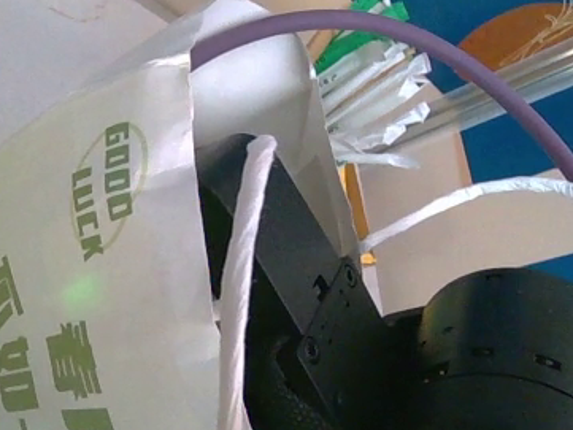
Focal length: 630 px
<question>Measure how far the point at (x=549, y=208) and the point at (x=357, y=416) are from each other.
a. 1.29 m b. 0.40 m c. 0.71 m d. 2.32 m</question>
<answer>c.</answer>
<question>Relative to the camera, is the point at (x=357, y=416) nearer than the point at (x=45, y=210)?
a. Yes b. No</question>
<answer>b.</answer>
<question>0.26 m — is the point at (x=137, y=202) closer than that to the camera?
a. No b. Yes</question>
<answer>b.</answer>
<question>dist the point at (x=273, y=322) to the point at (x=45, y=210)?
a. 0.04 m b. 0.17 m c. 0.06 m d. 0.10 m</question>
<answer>c.</answer>
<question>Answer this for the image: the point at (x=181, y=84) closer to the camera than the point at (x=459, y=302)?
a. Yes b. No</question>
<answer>a.</answer>
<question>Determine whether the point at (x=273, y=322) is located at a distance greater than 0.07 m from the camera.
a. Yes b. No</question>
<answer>a.</answer>
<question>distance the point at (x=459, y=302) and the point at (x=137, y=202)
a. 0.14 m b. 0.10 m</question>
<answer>b.</answer>
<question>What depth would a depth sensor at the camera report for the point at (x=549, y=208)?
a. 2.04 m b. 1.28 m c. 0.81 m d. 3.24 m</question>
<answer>c.</answer>
